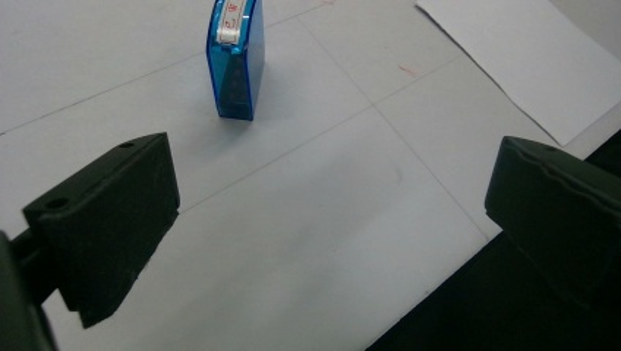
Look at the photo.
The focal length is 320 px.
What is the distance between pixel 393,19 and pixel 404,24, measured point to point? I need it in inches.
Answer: 0.4 inches
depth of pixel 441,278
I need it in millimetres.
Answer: 168 millimetres
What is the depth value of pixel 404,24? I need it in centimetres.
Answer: 24.3 centimetres
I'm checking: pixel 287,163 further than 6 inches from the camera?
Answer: yes
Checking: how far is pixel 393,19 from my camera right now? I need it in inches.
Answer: 9.6 inches
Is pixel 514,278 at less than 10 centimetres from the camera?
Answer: no
